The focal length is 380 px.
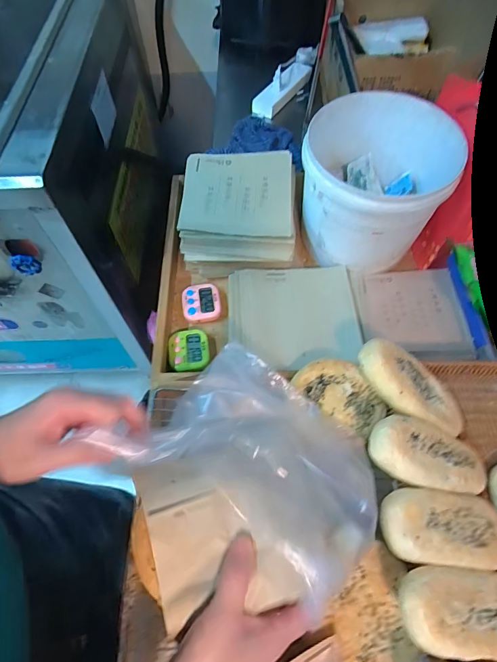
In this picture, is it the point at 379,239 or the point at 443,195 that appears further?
the point at 379,239

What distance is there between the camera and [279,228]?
0.566 m

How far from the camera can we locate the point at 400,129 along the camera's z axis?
0.584 meters

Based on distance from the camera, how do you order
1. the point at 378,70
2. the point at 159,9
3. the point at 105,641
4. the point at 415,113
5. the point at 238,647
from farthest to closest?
the point at 159,9 → the point at 378,70 → the point at 415,113 → the point at 105,641 → the point at 238,647

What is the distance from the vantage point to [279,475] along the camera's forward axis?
0.331 meters

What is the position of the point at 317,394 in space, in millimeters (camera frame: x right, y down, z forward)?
(85, 78, 463)

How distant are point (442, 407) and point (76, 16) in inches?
41.56

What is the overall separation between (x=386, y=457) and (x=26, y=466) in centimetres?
31.5

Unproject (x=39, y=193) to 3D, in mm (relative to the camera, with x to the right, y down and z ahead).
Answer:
(-345, -228, 624)

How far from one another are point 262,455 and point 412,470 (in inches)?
6.23

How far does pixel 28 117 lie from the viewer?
27.23 inches

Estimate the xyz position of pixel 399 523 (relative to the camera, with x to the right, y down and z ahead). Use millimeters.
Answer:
(137, 175, 343)

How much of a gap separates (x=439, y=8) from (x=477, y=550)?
1049mm

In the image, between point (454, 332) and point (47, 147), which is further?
point (47, 147)

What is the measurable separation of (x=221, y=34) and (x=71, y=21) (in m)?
0.383

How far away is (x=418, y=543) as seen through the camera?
0.338 m

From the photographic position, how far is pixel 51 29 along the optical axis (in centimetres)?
78.3

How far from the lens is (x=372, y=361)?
0.414 meters

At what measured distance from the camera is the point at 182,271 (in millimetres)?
635

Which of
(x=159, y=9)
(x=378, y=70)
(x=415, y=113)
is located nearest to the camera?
(x=415, y=113)

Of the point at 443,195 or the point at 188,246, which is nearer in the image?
the point at 443,195

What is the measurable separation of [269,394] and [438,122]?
0.472 m

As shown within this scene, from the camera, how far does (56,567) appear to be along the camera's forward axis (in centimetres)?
36.7
